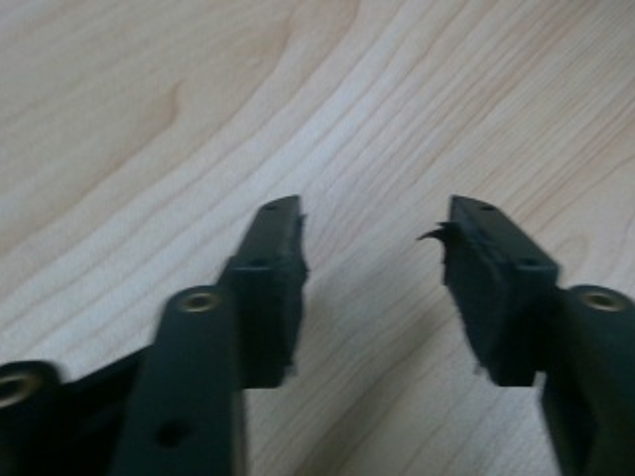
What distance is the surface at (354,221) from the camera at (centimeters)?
13.3
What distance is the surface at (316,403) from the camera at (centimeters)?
11.0
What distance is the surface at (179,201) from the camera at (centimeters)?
13.8
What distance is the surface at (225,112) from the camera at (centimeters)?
15.4
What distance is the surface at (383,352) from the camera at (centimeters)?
11.5
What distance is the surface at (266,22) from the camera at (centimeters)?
17.5
